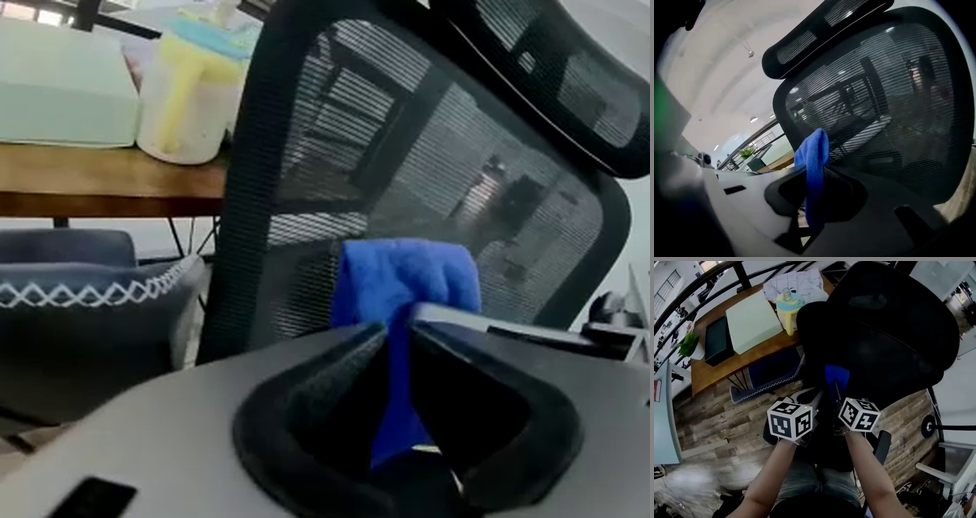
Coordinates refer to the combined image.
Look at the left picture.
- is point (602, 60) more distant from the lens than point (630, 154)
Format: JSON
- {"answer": false}
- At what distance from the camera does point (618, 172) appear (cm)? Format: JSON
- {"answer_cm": 19.4}
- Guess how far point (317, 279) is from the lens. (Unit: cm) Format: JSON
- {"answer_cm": 24.9}
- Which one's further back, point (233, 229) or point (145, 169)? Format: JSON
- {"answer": "point (145, 169)"}
